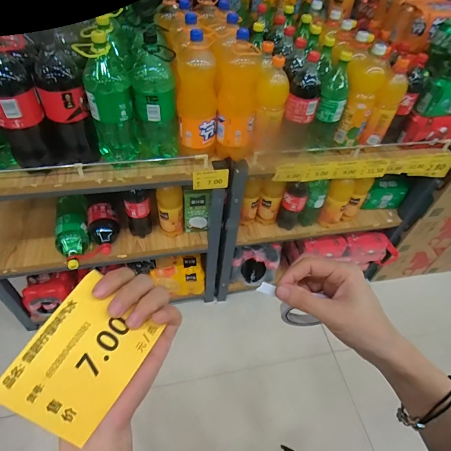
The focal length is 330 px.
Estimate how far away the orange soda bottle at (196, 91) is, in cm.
87.1
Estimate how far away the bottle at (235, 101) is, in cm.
89.9
